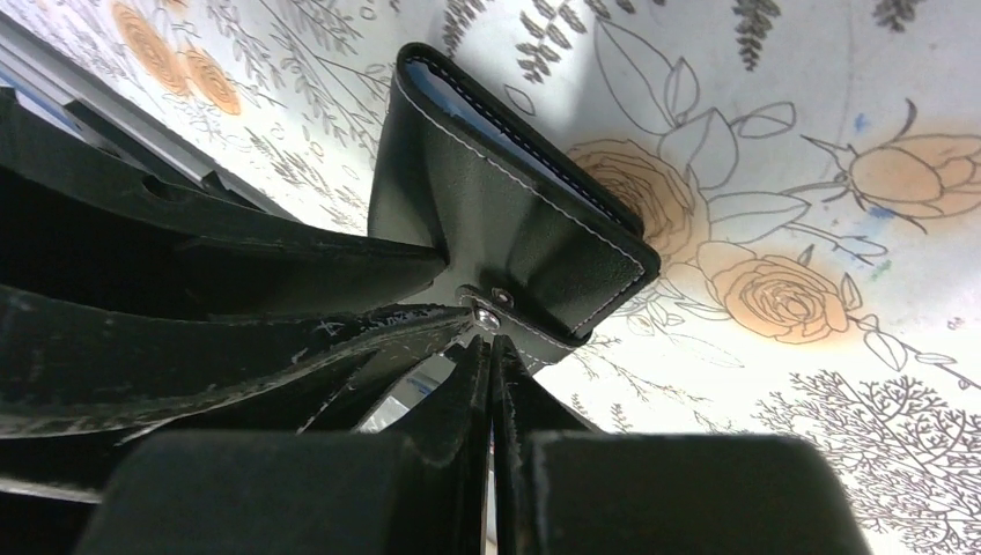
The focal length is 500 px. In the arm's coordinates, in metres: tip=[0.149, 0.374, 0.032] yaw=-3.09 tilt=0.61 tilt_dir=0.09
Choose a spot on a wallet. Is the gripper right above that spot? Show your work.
Wallet: pixel (481, 195)
Spot straight below the gripper: (508, 325)
Error right in the image ≈ -0.013 m
Error up in the image ≈ 0.043 m
Image right, in the arm's axes = (cos(yaw), sin(yaw)) = (cos(-3.09), sin(-3.09)) = (-0.999, -0.052)
Image up, in the arm's axes = (-sin(yaw), cos(yaw)) = (0.052, -0.999)
Move = error right × image right + error up × image up = -0.013 × (-0.999, -0.052) + 0.043 × (0.052, -0.999) = (0.015, -0.042) m
Goal = tip + move = (0.149, 0.374) + (0.015, -0.042) = (0.164, 0.332) m
Distance to move = √(0.015² + (-0.042)²) = 0.045 m
Lined up (within 0.02 m)? 0.045 ≥ 0.02, so no
